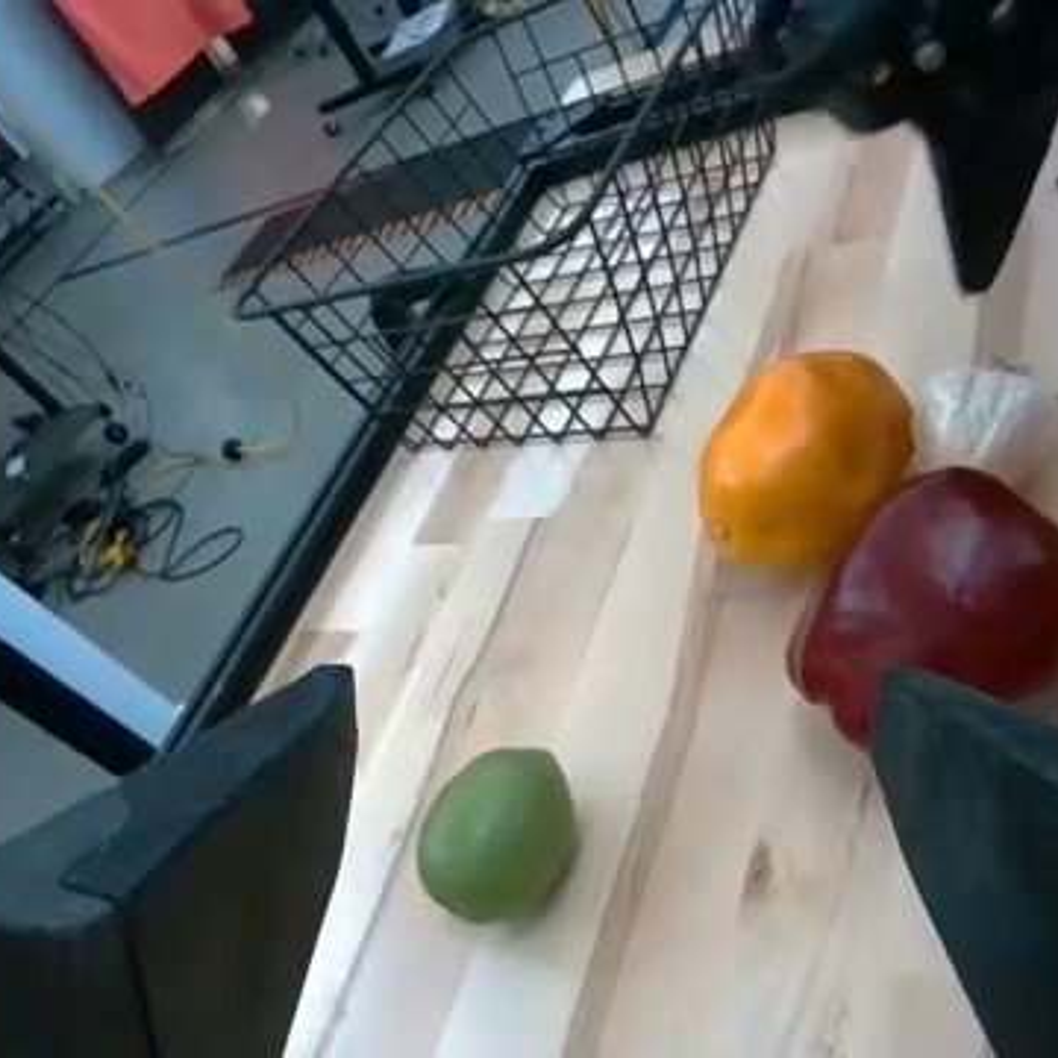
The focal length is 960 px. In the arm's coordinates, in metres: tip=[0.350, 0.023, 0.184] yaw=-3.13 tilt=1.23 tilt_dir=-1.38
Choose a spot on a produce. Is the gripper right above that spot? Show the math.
Produce: pixel (965, 598)
Going straight down, the gripper lands: below the image
Error right in the image ≈ 0.051 m
Error up in the image ≈ 0.103 m
Image right, in the arm's axes = (cos(yaw), sin(yaw)) = (cos(-3.13), sin(-3.13)) = (-1.000, -0.012)
Image up, in the arm's axes = (-sin(yaw), cos(yaw)) = (0.012, -1.000)
Move = error right * image right + error up * image up = 0.051 * (-1.000, -0.012) + 0.103 * (0.012, -1.000) = (-0.050, -0.104) m
New position = tip + move = (0.350, 0.023) + (-0.050, -0.104) = (0.300, -0.081) m
Distance to move = sqrt((-0.050)^2 + (-0.104)^2) = 0.115 m
Lined up (within 0.02 m)? 0.115 >= 0.02, so no
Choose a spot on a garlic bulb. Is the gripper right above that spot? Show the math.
Garlic bulb: pixel (988, 409)
Going straight down, the gripper lands: below the image
Error right in the image ≈ 0.085 m
Error up in the image ≈ 0.195 m
Image right, in the arm's axes = (cos(yaw), sin(yaw)) = (cos(-3.13), sin(-3.13)) = (-1.000, -0.012)
Image up, in the arm's axes = (-sin(yaw), cos(yaw)) = (0.012, -1.000)
Move = error right * image right + error up * image up = 0.085 * (-1.000, -0.012) + 0.195 * (0.012, -1.000) = (-0.083, -0.196) m
New position = tip + move = (0.350, 0.023) + (-0.083, -0.196) = (0.267, -0.173) m
Distance to move = sqrt((-0.083)^2 + (-0.196)^2) = 0.213 m
Lined up (within 0.02 m)? 0.213 >= 0.02, so no
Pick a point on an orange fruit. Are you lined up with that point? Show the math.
Orange fruit: pixel (806, 456)
Going straight down, the gripper lands: below the image
Error right in the image ≈ 0.025 m
Error up in the image ≈ 0.189 m
Image right, in the arm's axes = (cos(yaw), sin(yaw)) = (cos(-3.13), sin(-3.13)) = (-1.000, -0.012)
Image up, in the arm's axes = (-sin(yaw), cos(yaw)) = (0.012, -1.000)
Move = error right * image right + error up * image up = 0.025 * (-1.000, -0.012) + 0.189 * (0.012, -1.000) = (-0.023, -0.189) m
New position = tip + move = (0.350, 0.023) + (-0.023, -0.189) = (0.327, -0.166) m
Distance to move = sqrt((-0.023)^2 + (-0.189)^2) = 0.190 m
Lined up (within 0.02 m)? 0.190 >= 0.02, so no
